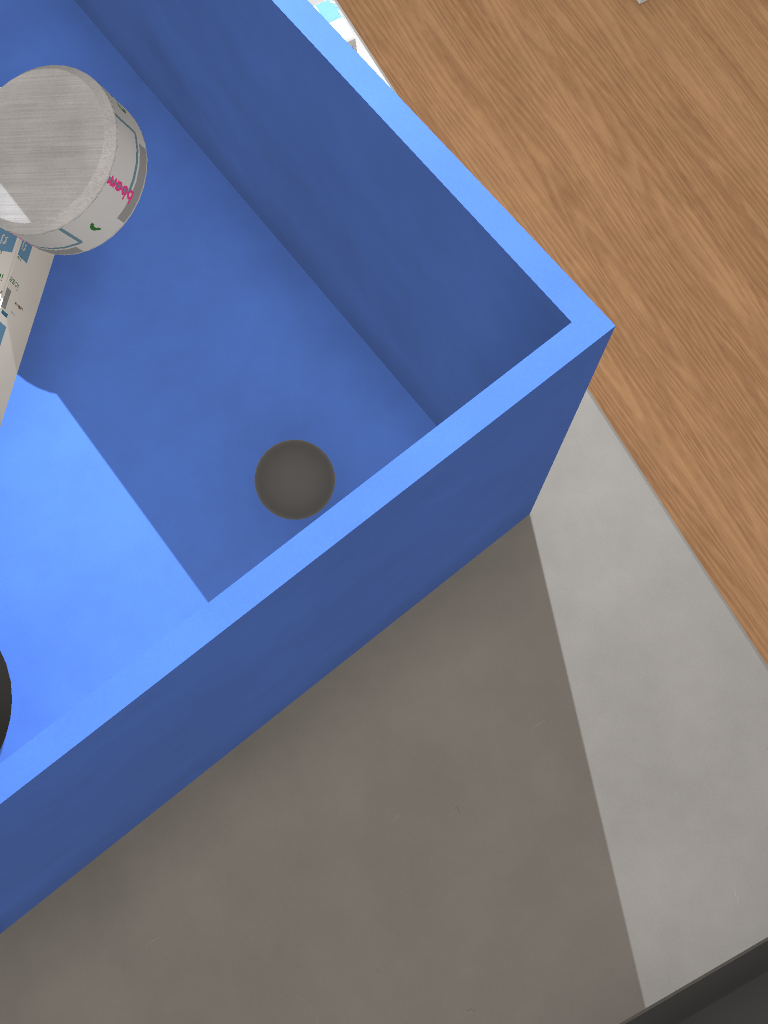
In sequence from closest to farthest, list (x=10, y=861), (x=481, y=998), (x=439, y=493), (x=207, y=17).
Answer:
(x=439, y=493) → (x=10, y=861) → (x=207, y=17) → (x=481, y=998)

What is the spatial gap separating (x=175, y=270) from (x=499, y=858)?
0.35 metres

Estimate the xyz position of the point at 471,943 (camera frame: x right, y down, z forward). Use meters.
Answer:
(0.040, 0.198, 0.389)

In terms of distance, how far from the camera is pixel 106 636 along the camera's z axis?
1.407 ft

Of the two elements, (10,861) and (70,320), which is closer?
(10,861)

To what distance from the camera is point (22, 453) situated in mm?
454

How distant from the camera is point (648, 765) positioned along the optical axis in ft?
1.31

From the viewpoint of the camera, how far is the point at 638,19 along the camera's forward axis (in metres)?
1.55

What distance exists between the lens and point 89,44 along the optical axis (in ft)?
1.68

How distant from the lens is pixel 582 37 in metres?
1.55

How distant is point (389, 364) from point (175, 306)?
0.416 feet

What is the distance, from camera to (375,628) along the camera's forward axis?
1.304ft

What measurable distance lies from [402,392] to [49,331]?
0.20 metres

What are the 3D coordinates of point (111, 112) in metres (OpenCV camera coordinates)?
(-0.129, -0.189, 0.401)

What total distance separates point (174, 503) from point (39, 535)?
0.07 metres

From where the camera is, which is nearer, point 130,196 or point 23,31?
point 130,196

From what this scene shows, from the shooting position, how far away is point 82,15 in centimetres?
51.5
